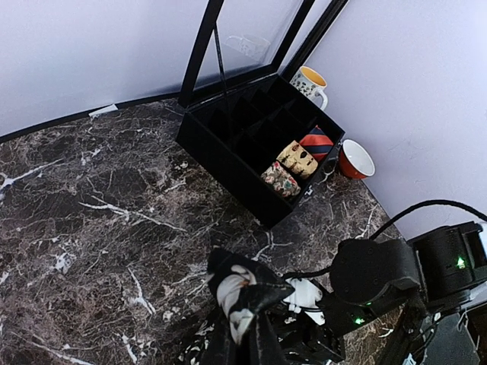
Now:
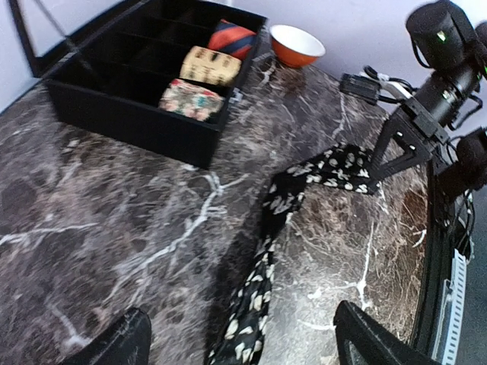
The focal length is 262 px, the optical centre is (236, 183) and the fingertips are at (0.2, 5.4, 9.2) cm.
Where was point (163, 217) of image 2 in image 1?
[232, 247]
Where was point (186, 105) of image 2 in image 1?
[278, 183]
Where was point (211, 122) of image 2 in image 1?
[289, 202]
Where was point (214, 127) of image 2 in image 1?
[290, 207]
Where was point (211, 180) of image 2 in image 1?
[268, 237]
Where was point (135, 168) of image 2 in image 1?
[223, 206]
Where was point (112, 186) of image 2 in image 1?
[204, 211]
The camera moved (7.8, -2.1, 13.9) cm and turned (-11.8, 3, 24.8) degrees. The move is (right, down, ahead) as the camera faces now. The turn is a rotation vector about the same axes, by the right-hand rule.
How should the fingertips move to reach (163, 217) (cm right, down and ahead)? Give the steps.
Match in image 1: (232, 247)
Lens distortion: small
Without the rotation = (232, 247) rotated by (11.8, -3, -24.8) degrees = (234, 192)
Parallax in x = 234 - 163 = 71 px
Pixels from centre = 234 - 236 = -2 px
Depth = (focal length * move right - pixels from centre * move ahead) / parallax = (262 * 7.8 - (-2) * 13.9) / 71 = (2043.6 - (-27.8)) / 71 = 2071.4 / 71 = 29.2 cm
Right of the camera ~ -8.5 cm
Down from the camera ~ 3.9 cm
Offset = (right, down, depth) - fingertips = (-8.5, 3.9, 29.2) - (0.2, 5.4, 9.2) = (-8.7, -1.5, 20.0) cm
Between the fingers? no
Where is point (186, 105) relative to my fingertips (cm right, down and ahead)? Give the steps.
Match in image 1: (278, 183)
Lens distortion: small
Without the rotation = (278, 183) rotated by (11.8, -3, -24.8) degrees = (250, 115)
Parallax in x = 250 - 186 = 64 px
Pixels from centre = 250 - 236 = 14 px
Depth = (focal length * move right - pixels from centre * move ahead) / parallax = (262 * 7.8 - 14 * 13.9) / 64 = (2043.6 - 194.6) / 64 = 1849 / 64 = 28.9 cm
Right of the camera ~ -5.8 cm
Down from the camera ~ -9.0 cm
Offset = (right, down, depth) - fingertips = (-5.8, -9.0, 28.9) - (0.2, 5.4, 9.2) = (-6.0, -14.4, 19.7) cm
Between the fingers? no
